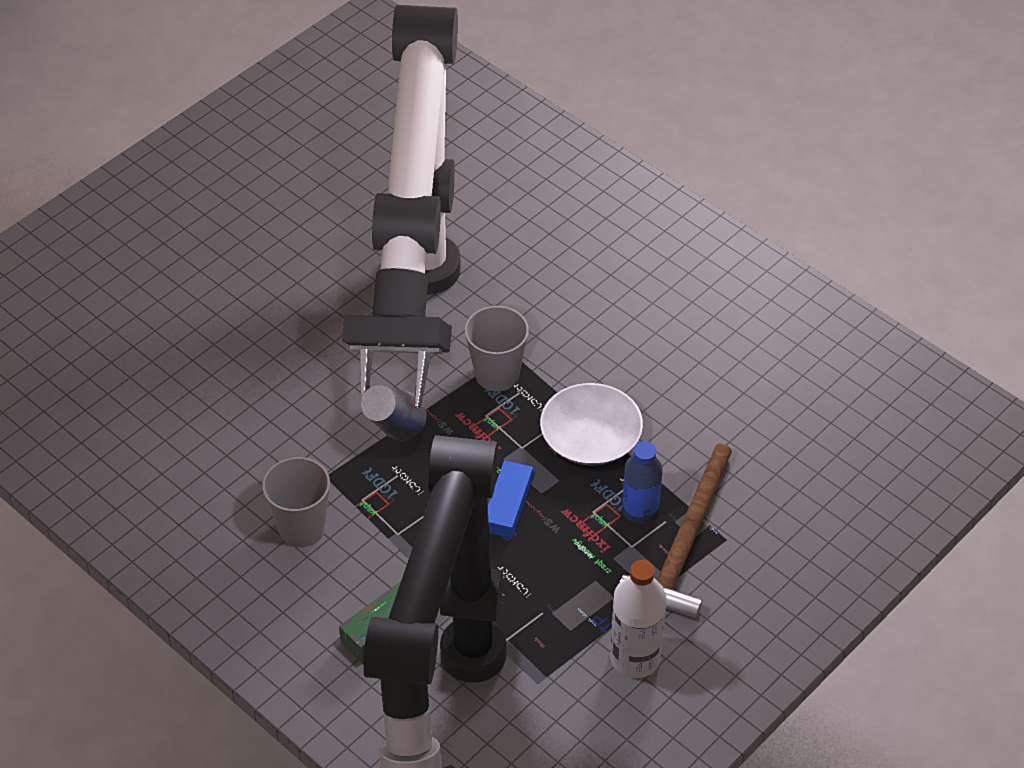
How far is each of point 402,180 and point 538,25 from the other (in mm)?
1924

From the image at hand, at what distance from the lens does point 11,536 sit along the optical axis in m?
3.824

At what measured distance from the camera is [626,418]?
3013 mm

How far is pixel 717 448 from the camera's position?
297.1 cm

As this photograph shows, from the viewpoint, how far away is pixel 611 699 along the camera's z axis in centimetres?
273.9

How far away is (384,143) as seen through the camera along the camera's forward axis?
3396mm

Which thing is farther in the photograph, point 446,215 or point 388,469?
point 446,215

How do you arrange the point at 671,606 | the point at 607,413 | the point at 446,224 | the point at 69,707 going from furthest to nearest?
the point at 69,707 > the point at 446,224 > the point at 607,413 > the point at 671,606

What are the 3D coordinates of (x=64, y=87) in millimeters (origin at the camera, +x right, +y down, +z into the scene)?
(-971, -643, 4582)

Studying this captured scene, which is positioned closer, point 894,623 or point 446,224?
point 446,224

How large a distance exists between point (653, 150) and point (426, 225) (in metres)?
1.692

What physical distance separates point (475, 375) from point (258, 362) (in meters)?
0.322

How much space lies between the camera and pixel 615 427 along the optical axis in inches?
118.84

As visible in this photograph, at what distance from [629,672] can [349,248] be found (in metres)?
0.867

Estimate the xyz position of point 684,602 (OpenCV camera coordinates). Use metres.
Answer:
(0.229, 0.290, 2.804)

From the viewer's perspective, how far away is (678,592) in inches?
110.85

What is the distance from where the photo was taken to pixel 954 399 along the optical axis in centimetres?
305.8
